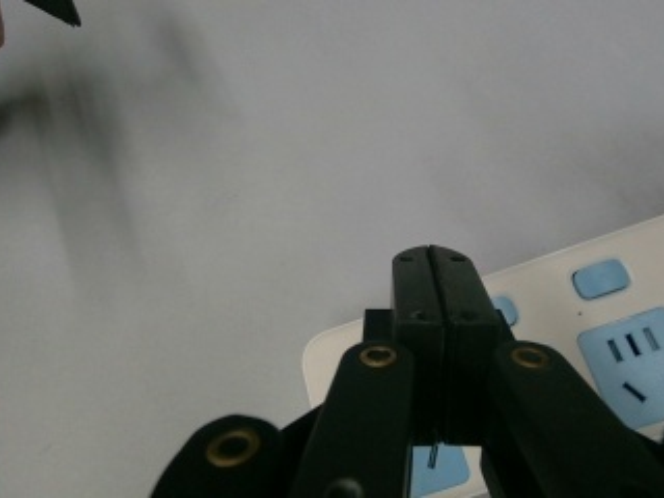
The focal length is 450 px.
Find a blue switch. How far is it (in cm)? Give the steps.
Position in the image: (600, 279)
Edges: (574, 287), (626, 271)
Apparent span = √((626 − 574)² + (287 − 271)²) = 54 px
True span ≈ 1.9 cm
Depth = focal length × true span / apparent span = 450 × 1.9 / 54 = 15.8 cm
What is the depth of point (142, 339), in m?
0.227
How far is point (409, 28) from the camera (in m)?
0.260
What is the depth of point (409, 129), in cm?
23.6
